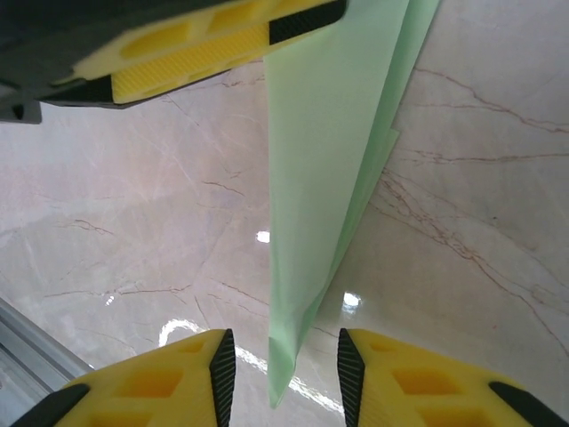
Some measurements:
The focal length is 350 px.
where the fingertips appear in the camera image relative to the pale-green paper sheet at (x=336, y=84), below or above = below
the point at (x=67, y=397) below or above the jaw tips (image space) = below
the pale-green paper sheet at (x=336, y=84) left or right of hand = right
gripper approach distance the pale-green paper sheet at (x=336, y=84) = 0.034 m
